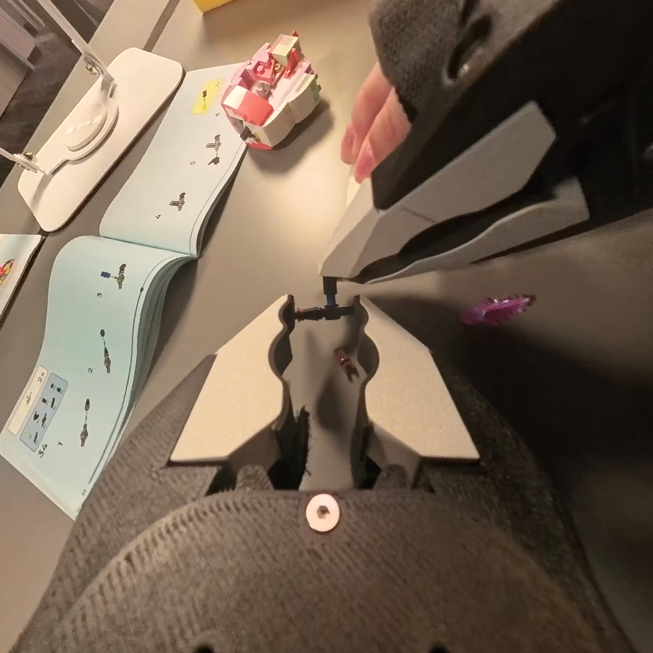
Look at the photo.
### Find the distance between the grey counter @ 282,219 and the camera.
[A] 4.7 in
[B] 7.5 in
B

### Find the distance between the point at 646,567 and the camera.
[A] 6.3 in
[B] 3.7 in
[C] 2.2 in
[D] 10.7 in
B

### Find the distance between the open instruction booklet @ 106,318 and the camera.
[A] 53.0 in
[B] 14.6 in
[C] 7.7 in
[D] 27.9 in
C

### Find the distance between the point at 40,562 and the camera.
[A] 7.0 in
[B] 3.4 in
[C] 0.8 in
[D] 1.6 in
A

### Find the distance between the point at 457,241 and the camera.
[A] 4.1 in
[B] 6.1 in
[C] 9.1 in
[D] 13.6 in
A

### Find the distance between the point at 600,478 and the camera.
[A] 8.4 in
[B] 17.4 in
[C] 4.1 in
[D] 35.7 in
C

